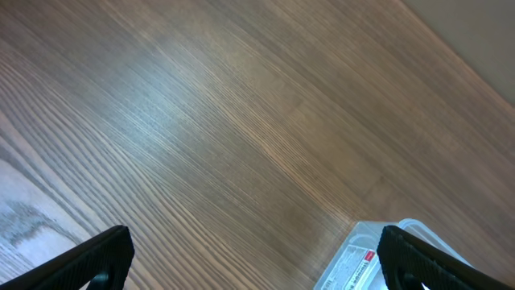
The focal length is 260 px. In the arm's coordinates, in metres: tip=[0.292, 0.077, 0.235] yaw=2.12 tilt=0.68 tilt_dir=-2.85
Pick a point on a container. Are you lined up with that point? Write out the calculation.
Container: pixel (352, 272)
Going straight down, the gripper lands at: (218, 210)
Offset right in the image ≈ 0.144 m
Offset up in the image ≈ -0.065 m
Image right, in the arm's axes = (cos(yaw), sin(yaw)) = (cos(2.12), sin(2.12)) = (-0.522, 0.853)
Image up, in the arm's axes = (-sin(yaw), cos(yaw)) = (-0.853, -0.522)
Move = offset right × image right + offset up × image up = 0.144 × (-0.522, 0.853) + (-0.065) × (-0.853, -0.522) = (-0.020, 0.157) m
New position = tip + move = (0.292, 0.077) + (-0.020, 0.157) = (0.272, 0.234) m
Distance to move = √((-0.020)² + 0.157²) = 0.158 m
Lined up (within 0.02 m)? 0.158 ≥ 0.02, so no
